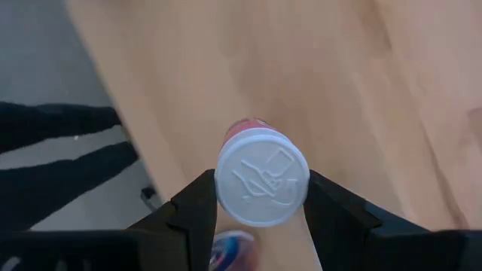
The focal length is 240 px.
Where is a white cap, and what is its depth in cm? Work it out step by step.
Location: (261, 175)
Edges: (215, 177), (309, 177)
Span in pixels = 309 - 215 = 94 px
Physical span ≈ 3.7 cm
Depth = focal length × physical span / span in pixels = 240 × 3.7 / 94 = 9.4 cm
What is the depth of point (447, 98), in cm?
29.3
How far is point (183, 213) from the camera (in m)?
0.066
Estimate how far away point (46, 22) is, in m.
1.341
